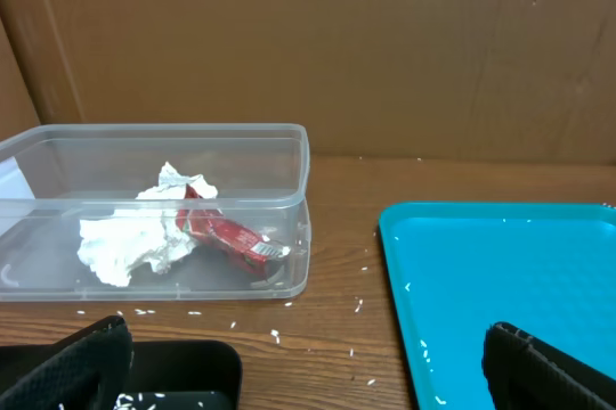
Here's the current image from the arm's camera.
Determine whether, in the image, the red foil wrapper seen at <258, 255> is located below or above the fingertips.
Above.
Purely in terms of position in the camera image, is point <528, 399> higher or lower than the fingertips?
Lower.
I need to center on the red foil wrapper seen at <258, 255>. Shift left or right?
left
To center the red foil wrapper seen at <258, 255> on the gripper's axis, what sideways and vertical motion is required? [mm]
43 millimetres left, then 104 millimetres down.
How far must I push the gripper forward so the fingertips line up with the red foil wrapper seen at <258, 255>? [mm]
194 millimetres forward.
